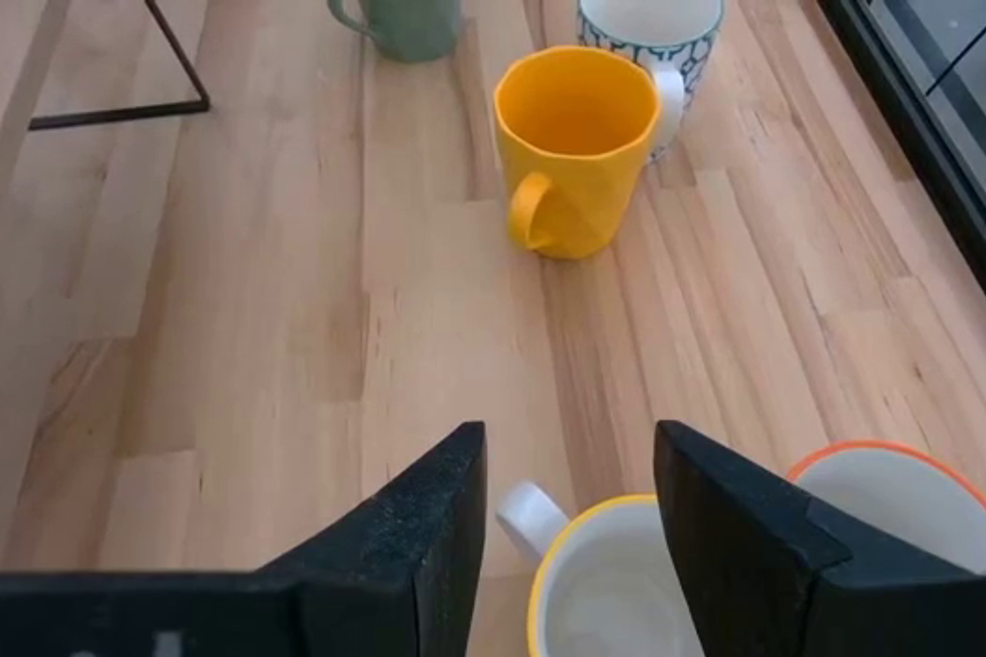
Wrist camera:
Query: In the image, which direction should the yellow-rimmed white mug at [609, 616] be nudged to increase its distance from the orange-rimmed white mug at [884, 482], right or left?
Result: left
Query: If the photo were cut vertically halfway between the orange-rimmed white mug at [884, 482] and the yellow-rimmed white mug at [609, 616], would the yellow-rimmed white mug at [609, 616] be on the left or right piece?
Result: left
